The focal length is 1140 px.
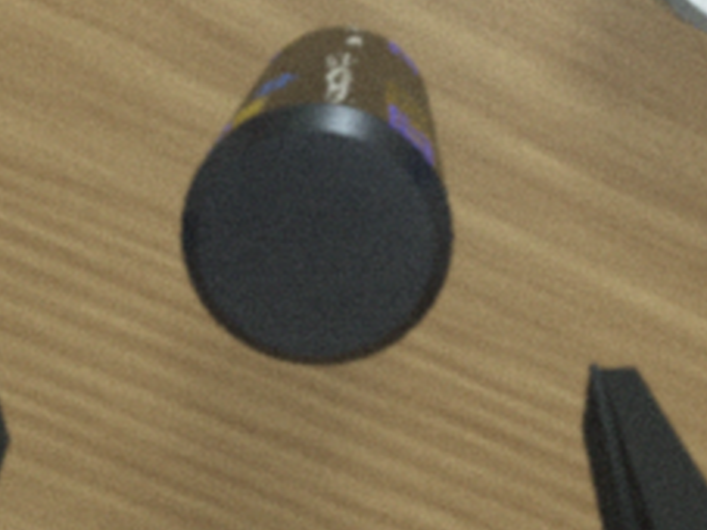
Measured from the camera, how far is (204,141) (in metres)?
0.35

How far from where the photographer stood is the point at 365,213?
215mm

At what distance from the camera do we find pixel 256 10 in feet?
1.10

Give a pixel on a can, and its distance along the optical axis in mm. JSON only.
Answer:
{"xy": [322, 204], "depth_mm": 214}

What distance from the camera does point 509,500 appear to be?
1.258 ft

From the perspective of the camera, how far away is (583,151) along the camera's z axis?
0.34 meters

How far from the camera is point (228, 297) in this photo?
22.1 centimetres

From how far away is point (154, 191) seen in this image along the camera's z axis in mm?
353
